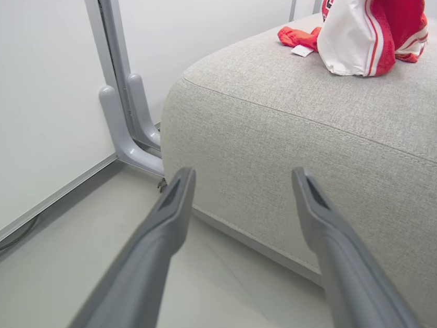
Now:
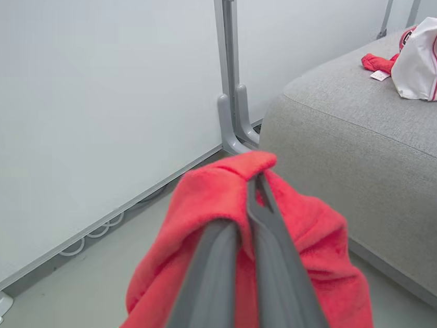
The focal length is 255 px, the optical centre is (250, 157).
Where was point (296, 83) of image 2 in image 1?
[200, 64]
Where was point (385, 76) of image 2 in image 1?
[308, 51]
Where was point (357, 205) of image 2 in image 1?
[293, 218]
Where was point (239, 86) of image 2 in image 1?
[131, 76]
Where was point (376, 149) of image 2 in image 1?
[313, 142]
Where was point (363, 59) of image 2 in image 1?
[279, 33]
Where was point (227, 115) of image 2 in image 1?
[117, 114]
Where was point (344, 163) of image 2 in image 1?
[272, 165]
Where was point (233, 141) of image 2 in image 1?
[130, 148]
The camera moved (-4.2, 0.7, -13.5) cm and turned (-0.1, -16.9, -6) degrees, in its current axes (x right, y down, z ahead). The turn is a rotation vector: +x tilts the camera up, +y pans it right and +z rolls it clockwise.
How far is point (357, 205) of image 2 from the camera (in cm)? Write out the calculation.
Same point in image 1: (293, 218)
Lens distortion: small
Corrected for the turn = (293, 218) rotated by (0.1, 16.9, 6) degrees = (369, 232)
Shift in y = 232 − 205 = 27 px
Pixels from centre = 232 − 157 = 75 px
Depth = (focal length × move down − pixels from centre × move ahead) / shift = (255 × 0.7 − 75 × (-13.5)) / 27 = (178.5 − (-1012.5)) / 27 = 1191 / 27 = 44.1 cm
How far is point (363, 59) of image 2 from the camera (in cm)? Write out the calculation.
Same point in image 1: (279, 33)
Lens distortion: small
Corrected for the turn = (279, 33) rotated by (0.1, 16.9, 6) degrees = (375, 29)
Shift in y = 29 − 59 = -30 px
Pixels from centre = 29 − 157 = -128 px
Depth = (focal length × move down − pixels from centre × move ahead) / shift = (255 × 0.7 − (-128) × (-13.5)) / (-30) = (178.5 − 1728) / (-30) = -1549.5 / (-30) = 51.6 cm
